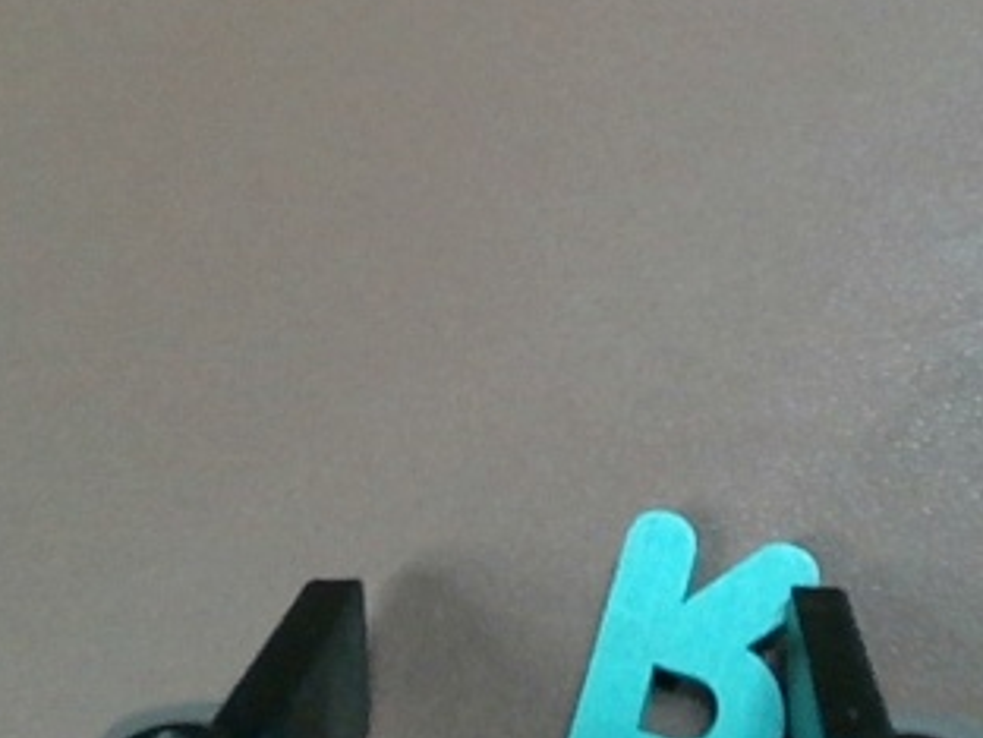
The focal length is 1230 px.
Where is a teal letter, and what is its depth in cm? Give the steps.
Pixel: (704, 635)
Edge pixels: (597, 642), (780, 691)
Size in pixels = √((780 − 597)² + (691 − 642)²) = 189 px
Real size ≈ 2.4 cm
Distance from the camera = focal length × real size / size in pixels = 1230 × 2.4 / 189 = 15.6 cm
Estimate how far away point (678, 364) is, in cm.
17.5
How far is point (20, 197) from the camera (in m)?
0.193
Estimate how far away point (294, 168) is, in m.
0.192
